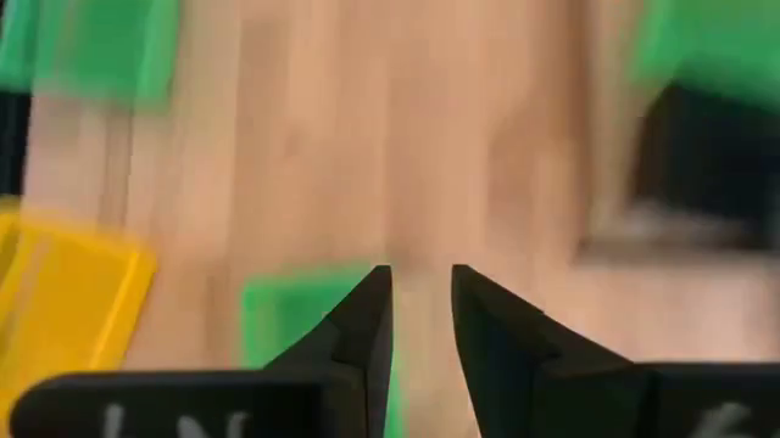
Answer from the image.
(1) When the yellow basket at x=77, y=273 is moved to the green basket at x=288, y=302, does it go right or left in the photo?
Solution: right
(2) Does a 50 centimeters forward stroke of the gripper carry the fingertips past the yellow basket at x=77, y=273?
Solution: yes
